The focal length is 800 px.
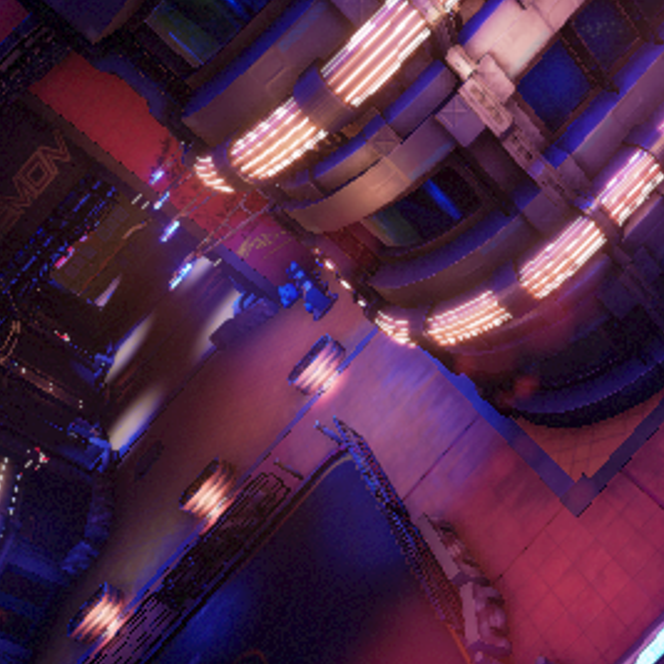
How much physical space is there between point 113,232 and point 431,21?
79.8m

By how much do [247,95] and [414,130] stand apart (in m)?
2.66

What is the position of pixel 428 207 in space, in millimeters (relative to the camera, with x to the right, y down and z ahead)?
(1900, -2276, 15177)

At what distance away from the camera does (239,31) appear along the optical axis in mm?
13713

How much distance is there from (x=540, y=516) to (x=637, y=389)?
139 inches

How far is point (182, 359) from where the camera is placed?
4569 cm

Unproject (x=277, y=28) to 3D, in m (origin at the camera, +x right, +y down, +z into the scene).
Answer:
(-0.66, -4.51, 13.12)

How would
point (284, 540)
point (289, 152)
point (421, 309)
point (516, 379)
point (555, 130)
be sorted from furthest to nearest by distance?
1. point (284, 540)
2. point (516, 379)
3. point (421, 309)
4. point (555, 130)
5. point (289, 152)

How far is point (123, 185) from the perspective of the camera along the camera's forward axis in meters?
38.2

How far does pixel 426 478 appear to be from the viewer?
2109 centimetres

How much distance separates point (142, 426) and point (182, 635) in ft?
58.6

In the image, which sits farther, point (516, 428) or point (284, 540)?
point (284, 540)

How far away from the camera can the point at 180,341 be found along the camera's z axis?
48244 millimetres

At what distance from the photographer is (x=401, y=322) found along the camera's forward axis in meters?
16.7

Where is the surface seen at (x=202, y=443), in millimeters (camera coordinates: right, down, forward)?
(-5150, 4907, 35528)

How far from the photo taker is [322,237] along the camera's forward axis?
17.6 m

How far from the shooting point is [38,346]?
5565 cm

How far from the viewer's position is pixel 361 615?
19.9 meters

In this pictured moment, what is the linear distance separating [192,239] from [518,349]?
25.6m

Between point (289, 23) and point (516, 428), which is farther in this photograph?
point (516, 428)

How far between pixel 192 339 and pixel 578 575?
3426 cm

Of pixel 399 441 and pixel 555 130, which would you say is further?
pixel 399 441

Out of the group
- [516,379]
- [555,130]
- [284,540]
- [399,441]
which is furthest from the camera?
[284,540]
